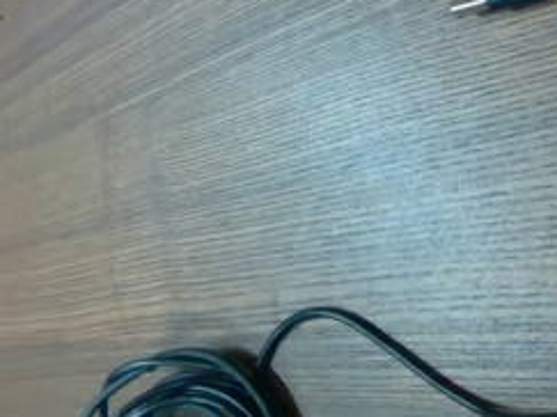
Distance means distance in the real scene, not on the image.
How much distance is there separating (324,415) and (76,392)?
6.37 inches

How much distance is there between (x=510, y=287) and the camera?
0.21 m

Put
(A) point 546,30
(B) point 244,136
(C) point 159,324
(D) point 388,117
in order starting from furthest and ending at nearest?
(C) point 159,324, (B) point 244,136, (D) point 388,117, (A) point 546,30

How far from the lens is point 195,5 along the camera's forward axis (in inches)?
12.22

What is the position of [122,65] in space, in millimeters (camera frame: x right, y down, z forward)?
(-68, -64, 347)

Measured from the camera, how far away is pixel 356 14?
0.25 metres

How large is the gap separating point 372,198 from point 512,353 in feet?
0.23

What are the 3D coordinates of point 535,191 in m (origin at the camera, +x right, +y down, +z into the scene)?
(0.073, -0.005, 0.204)

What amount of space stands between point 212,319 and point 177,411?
4.6 centimetres

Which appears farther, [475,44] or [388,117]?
[388,117]

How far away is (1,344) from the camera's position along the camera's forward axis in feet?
1.42

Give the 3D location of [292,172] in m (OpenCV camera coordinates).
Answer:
(0.006, -0.013, 0.273)

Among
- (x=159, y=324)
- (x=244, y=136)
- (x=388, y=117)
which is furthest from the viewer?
(x=159, y=324)

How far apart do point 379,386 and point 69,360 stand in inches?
7.57

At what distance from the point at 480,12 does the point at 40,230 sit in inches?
10.54

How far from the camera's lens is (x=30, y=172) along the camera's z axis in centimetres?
40.7

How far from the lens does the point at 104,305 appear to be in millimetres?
360

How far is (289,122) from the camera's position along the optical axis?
0.27 meters

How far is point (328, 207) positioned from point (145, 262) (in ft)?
0.36

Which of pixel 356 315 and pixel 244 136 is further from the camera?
pixel 244 136

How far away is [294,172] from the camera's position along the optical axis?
0.27m

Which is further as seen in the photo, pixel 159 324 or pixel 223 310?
pixel 159 324

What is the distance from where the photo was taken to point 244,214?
0.29 metres
